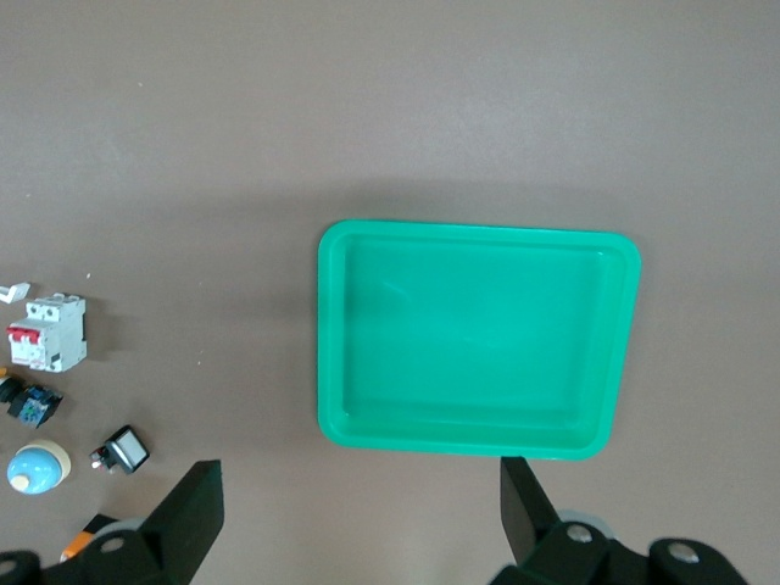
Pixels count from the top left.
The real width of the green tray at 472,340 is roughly 33.2 centimetres.
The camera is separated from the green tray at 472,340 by 53.6 centimetres.
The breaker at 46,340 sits 49.4 centimetres from the camera.
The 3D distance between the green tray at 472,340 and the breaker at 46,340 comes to 45.8 centimetres.
